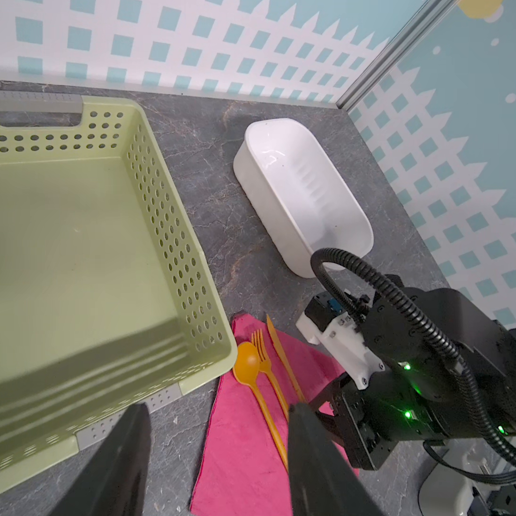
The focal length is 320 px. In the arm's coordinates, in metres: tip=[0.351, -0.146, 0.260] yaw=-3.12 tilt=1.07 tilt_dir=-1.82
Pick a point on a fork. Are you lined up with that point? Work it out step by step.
Fork: pixel (257, 335)
Spot straight below the gripper: (95, 441)
Gap right in the image ≈ 0.171 m
Gap up in the image ≈ 0.105 m
Image right, in the arm's axes = (cos(yaw), sin(yaw)) = (cos(-3.12), sin(-3.12)) = (-1.000, -0.022)
Image up, in the arm's axes = (-sin(yaw), cos(yaw)) = (0.022, -1.000)
Move = gap right × image right + gap up × image up = 0.171 × (-1.000, -0.022) + 0.105 × (0.022, -1.000) = (-0.169, -0.109) m
New position = tip + move = (0.351, -0.146) + (-0.169, -0.109) = (0.182, -0.255) m
Length of the move = √((-0.169)² + (-0.109)²) = 0.201 m
Lined up (within 0.02 m)? 0.201 ≥ 0.02, so no
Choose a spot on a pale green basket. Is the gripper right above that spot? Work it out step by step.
Pale green basket: pixel (74, 311)
Spot straight below the gripper: (95, 441)
Gap right in the image ≈ -0.040 m
Gap up in the image ≈ 0.106 m
Image right, in the arm's axes = (cos(yaw), sin(yaw)) = (cos(-3.12), sin(-3.12)) = (-1.000, -0.022)
Image up, in the arm's axes = (-sin(yaw), cos(yaw)) = (0.022, -1.000)
Move = gap right × image right + gap up × image up = -0.040 × (-1.000, -0.022) + 0.106 × (0.022, -1.000) = (0.042, -0.105) m
New position = tip + move = (0.351, -0.146) + (0.042, -0.105) = (0.393, -0.251) m
Length of the move = √(0.042² + (-0.105)²) = 0.113 m
Lined up (within 0.02 m)? 0.113 ≥ 0.02, so no
